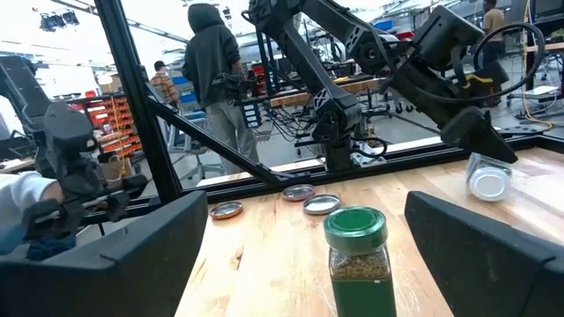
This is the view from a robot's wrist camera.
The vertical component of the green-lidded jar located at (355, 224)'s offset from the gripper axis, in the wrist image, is 60 millimeters down.
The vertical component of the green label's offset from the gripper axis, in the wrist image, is 108 millimeters down.
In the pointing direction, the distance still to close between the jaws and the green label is 56 millimeters.
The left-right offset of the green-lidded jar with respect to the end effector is 42 millimeters to the right.
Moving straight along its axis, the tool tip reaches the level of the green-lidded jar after 76 millimeters.
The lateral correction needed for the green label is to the right.
